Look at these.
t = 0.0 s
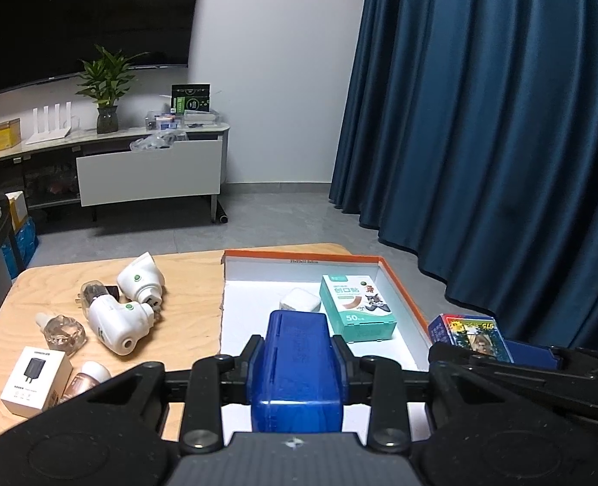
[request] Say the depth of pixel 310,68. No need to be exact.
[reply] 156 centimeters
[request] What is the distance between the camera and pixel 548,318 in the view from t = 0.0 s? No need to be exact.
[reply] 74 centimeters
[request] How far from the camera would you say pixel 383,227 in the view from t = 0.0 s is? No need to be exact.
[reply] 148 centimeters
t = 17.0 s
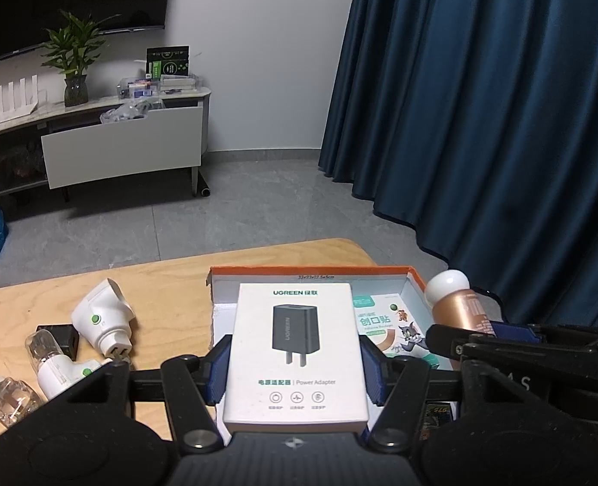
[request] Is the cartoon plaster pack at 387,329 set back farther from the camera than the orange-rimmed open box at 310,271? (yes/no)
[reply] no
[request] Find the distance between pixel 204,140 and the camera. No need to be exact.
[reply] 117 centimeters
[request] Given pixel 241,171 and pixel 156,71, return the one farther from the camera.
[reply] pixel 241,171
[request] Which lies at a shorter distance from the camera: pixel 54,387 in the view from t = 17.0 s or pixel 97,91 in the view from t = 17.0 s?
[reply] pixel 54,387 in the view from t = 17.0 s
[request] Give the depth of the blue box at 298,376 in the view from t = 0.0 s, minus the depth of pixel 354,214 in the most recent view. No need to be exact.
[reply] -127 centimeters
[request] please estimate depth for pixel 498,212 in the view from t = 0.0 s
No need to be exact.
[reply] 92 centimeters
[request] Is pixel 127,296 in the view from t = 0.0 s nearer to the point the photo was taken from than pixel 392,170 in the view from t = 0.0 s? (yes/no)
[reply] yes
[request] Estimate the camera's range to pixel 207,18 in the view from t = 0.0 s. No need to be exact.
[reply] 126 centimeters
